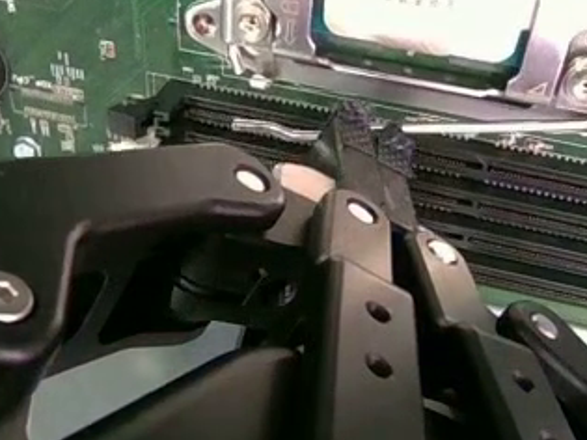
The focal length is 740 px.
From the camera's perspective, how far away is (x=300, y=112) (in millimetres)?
169

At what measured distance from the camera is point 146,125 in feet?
0.552

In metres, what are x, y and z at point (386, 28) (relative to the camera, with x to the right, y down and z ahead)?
(0.018, -0.038, 0.146)

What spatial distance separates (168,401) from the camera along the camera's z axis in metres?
0.075

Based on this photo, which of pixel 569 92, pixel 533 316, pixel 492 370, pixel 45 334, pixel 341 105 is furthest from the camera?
pixel 341 105

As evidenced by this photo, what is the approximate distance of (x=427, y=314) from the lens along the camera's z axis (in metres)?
0.108

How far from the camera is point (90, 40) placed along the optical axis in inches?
6.95

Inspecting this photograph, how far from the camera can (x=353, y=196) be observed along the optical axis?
0.395 ft

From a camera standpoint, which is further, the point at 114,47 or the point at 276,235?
the point at 114,47

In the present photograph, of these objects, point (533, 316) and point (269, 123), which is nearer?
point (533, 316)

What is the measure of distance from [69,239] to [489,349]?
5.5 cm

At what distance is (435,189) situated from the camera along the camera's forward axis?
0.172m

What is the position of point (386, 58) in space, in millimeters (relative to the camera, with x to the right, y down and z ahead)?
(19, -33, 152)

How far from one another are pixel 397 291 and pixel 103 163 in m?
0.043

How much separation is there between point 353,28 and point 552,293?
83 millimetres

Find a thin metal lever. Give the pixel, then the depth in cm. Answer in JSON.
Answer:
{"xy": [261, 123], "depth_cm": 17.2}

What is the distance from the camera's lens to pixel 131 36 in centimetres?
17.2

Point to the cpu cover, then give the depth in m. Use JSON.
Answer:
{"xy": [580, 69], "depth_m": 0.142}

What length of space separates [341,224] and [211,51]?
75mm
